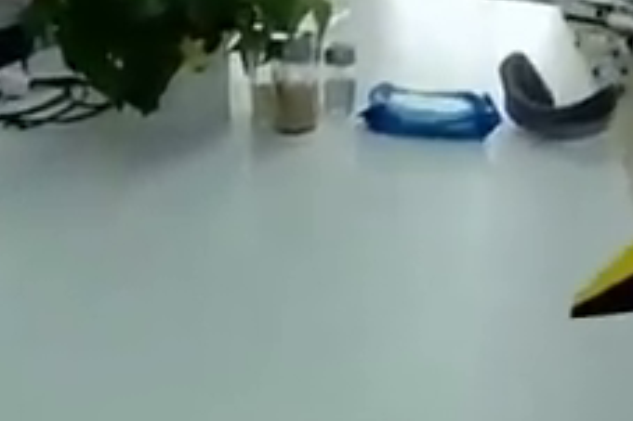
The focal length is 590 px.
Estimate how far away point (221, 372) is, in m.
0.400
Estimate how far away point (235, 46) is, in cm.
72.6
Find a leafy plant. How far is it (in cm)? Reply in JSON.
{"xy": [138, 6], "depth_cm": 58.8}
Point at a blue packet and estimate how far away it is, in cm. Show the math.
Pixel: (433, 115)
Opposite edges: (367, 107), (500, 120)
Size in pixels = √((500 − 367)² + (120 − 107)²) = 134 px
True size ≈ 17.6 cm
Distance from the camera = focal length × true size / size in pixels = 590 × 17.6 / 134 = 77.5 cm
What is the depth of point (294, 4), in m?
0.679
